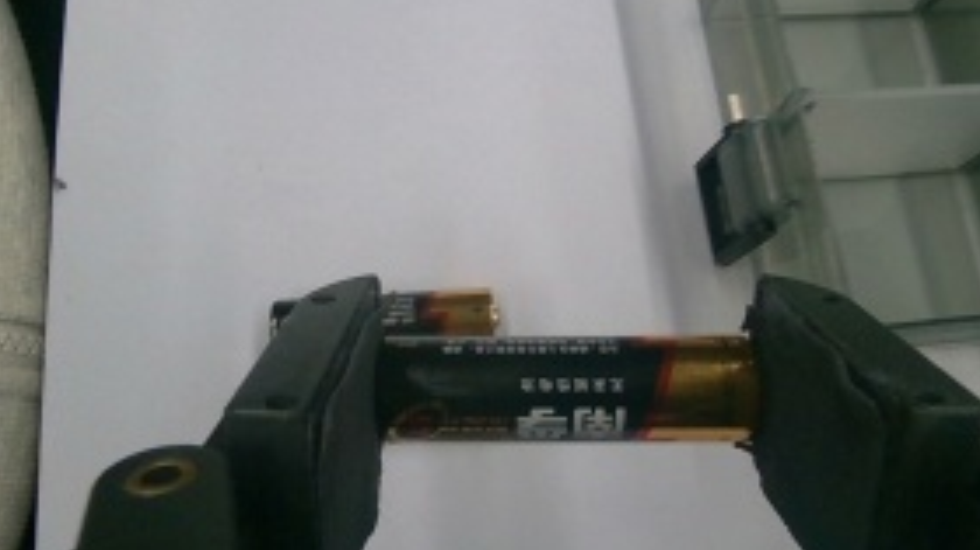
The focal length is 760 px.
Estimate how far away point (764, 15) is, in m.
0.16
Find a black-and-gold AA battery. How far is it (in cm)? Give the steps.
Pixel: (600, 387)
Opposite edges: (379, 388), (757, 388)
Apparent size = 757 - 379 = 378 px
True size: about 4.2 cm
Depth = focal length * true size / apparent size = 760 * 4.2 / 378 = 8.4 cm
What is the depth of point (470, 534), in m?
0.17
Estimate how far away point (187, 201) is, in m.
0.18
